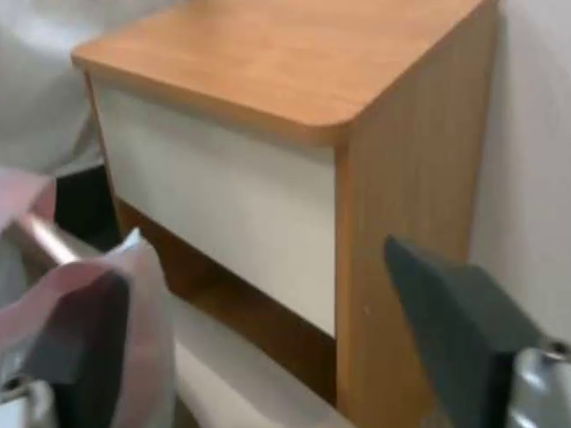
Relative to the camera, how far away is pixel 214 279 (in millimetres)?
792

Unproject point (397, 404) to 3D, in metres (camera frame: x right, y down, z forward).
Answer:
(0.141, 0.184, 0.563)

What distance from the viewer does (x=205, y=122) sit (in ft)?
1.319

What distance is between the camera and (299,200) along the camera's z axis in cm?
36.4

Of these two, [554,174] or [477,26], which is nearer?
[477,26]

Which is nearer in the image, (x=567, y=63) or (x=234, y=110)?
(x=234, y=110)

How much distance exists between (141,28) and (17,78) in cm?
16.8

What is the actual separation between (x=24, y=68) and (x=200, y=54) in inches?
10.36

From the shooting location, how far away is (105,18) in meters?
0.606

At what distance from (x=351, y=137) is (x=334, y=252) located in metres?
0.083

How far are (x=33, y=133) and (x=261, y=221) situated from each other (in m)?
0.356

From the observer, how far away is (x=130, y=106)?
0.480 metres

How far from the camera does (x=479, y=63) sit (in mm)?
512

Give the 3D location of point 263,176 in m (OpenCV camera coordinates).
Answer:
(-0.021, -0.025, 0.381)

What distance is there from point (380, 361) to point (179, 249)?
0.377m

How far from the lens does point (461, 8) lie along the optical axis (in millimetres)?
463

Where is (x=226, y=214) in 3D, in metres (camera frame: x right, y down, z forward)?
(-0.062, 0.000, 0.437)

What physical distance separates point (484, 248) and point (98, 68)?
1.822ft

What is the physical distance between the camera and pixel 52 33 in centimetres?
54.7

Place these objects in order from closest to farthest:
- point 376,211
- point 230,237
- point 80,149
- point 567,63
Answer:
1. point 376,211
2. point 230,237
3. point 567,63
4. point 80,149

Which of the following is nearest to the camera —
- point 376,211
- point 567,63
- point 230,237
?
point 376,211

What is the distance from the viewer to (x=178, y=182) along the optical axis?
472 mm
